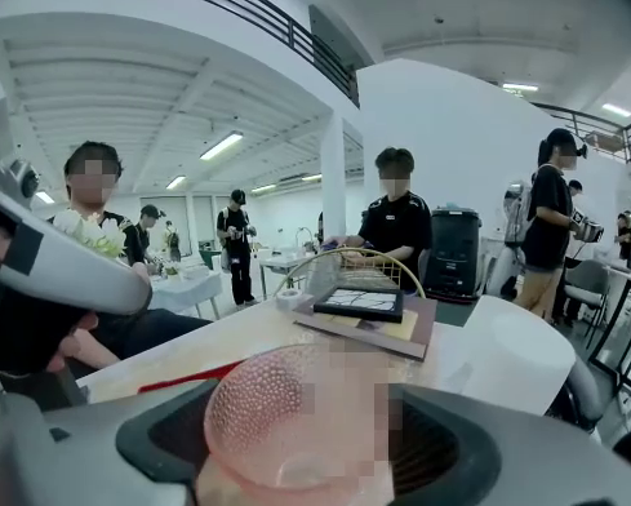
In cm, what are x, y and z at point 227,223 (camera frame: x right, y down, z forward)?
(-97.6, -34.5, 207.4)

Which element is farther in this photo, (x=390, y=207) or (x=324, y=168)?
(x=324, y=168)

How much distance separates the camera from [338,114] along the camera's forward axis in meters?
2.406

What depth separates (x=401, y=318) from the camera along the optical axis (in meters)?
0.272

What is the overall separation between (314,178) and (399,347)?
5157 mm

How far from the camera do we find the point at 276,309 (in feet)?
1.376

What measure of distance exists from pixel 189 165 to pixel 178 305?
3443 millimetres

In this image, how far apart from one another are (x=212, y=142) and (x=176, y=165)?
3.670 feet

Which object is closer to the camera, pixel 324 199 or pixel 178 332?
pixel 178 332

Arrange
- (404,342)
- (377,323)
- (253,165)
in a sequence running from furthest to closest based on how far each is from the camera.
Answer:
(253,165), (377,323), (404,342)

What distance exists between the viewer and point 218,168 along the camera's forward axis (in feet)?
13.359

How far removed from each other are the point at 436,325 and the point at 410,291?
0.888 m

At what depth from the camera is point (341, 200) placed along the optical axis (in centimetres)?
247.5

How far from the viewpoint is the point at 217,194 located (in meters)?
5.088

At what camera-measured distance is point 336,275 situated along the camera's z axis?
1091mm

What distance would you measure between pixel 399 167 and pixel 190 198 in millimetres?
5178

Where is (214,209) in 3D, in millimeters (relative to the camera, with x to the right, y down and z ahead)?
(-2766, -1266, 5041)

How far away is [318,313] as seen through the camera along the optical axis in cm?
33.1

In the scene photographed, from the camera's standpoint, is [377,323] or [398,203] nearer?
[377,323]

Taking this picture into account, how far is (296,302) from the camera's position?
1.377 feet

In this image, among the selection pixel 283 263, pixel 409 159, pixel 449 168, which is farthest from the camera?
pixel 449 168

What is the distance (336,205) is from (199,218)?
4081 mm

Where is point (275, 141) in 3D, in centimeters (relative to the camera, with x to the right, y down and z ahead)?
(-68.2, -200.6, 327.2)
